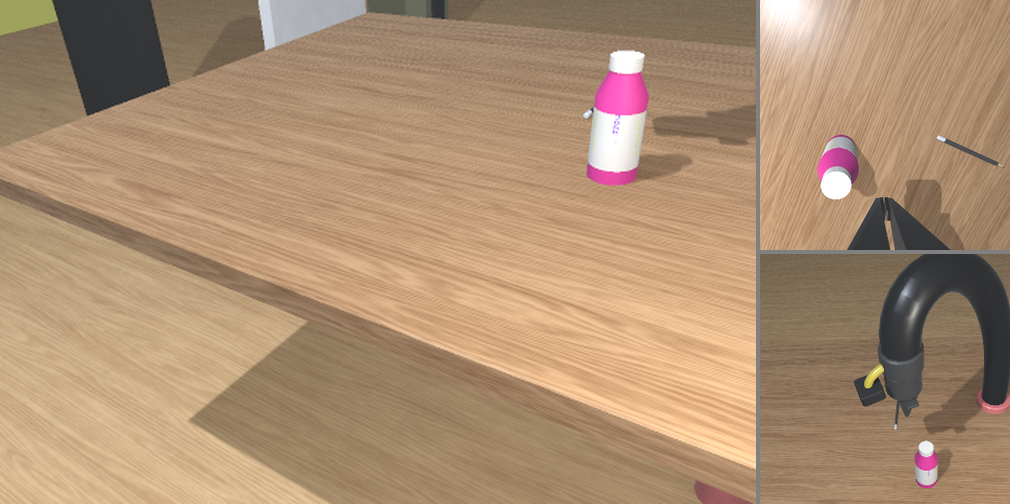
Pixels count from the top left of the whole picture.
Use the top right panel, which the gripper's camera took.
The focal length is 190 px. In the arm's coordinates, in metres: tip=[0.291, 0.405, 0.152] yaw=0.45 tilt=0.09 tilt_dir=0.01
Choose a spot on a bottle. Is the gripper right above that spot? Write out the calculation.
Bottle: at (838, 166)
Spot straight below the gripper: (861, 132)
Gap right in the picture ~ -0.031 m
Gap up in the picture ~ -0.012 m
Picture right, in the arm's axes = (cos(yaw), sin(yaw)) = (cos(0.45), sin(0.45)) = (0.900, 0.435)
Picture up, in the arm's axes = (-sin(yaw), cos(yaw)) = (-0.435, 0.900)
Move = gap right * picture right + gap up * picture up = -0.031 * (0.900, 0.435) + (-0.012) * (-0.435, 0.900) = (-0.023, -0.024) m
New position = tip + move = (0.291, 0.405) + (-0.023, -0.024) = (0.268, 0.381) m
Length of the move = sqrt((-0.023)**2 + (-0.024)**2) = 0.033 m
Lined up (within 0.02 m)? 0.033 >= 0.02, so no
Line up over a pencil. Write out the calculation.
Pencil: at (968, 150)
Spot straight below the gripper: (861, 132)
Gap right in the picture ~ 0.180 m
Gap up in the picture ~ -0.036 m
Picture right, in the arm's axes = (cos(yaw), sin(yaw)) = (cos(0.45), sin(0.45)) = (0.900, 0.435)
Picture up, in the arm's axes = (-sin(yaw), cos(yaw)) = (-0.435, 0.900)
Move = gap right * picture right + gap up * picture up = 0.180 * (0.900, 0.435) + (-0.036) * (-0.435, 0.900) = (0.178, 0.046) m
New position = tip + move = (0.291, 0.405) + (0.178, 0.046) = (0.469, 0.451) m
Length of the move = sqrt(0.178**2 + 0.046**2) = 0.184 m
Lined up before moving (within 0.02 m)? 0.184 >= 0.02, so no
